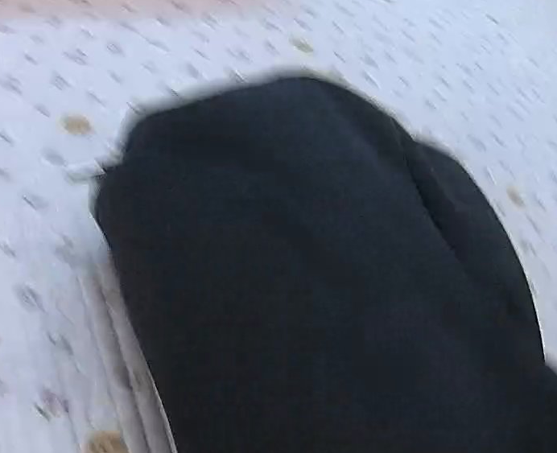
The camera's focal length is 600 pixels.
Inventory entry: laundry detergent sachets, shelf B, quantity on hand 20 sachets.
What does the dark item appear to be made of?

The dark item appears to be made of fabric.

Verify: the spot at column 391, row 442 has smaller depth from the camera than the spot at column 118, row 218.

yes

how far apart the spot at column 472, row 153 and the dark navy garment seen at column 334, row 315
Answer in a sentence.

The direct distance between the spot at column 472, row 153 and the dark navy garment seen at column 334, row 315 works out to 34.4 centimeters.

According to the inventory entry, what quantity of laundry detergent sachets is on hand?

The quantity on hand is 20 sachets.

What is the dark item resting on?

The dark item is resting on a pale, patterned sheet of fabric.

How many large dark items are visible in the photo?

There is one large dark item visible.

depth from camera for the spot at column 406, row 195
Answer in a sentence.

The spot at column 406, row 195 appears at a camera distance of 33.5 centimeters.

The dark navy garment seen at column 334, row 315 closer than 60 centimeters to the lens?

yes

